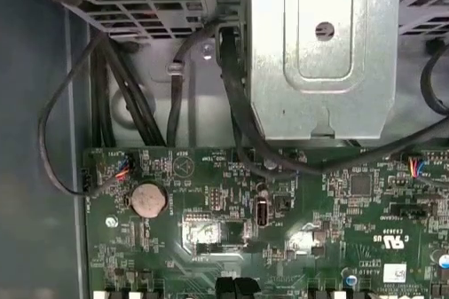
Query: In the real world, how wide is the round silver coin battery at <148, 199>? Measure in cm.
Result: approximately 2.1 centimetres
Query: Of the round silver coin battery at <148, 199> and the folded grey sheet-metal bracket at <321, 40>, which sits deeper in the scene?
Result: the round silver coin battery
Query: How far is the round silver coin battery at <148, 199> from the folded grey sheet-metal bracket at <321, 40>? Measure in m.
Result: approximately 0.129 metres
